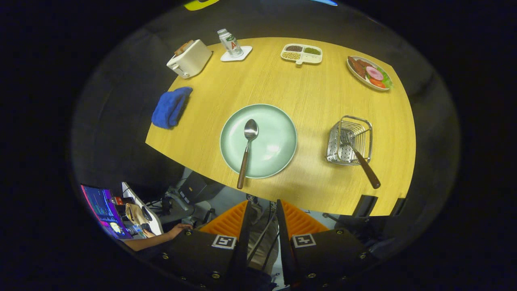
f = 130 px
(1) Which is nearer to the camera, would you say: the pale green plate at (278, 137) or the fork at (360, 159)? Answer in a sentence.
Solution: The fork is the nearer one.
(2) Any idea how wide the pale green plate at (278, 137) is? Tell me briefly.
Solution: Close to 8.3 inches.
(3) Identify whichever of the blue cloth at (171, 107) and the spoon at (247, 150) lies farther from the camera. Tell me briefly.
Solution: Farther: the blue cloth
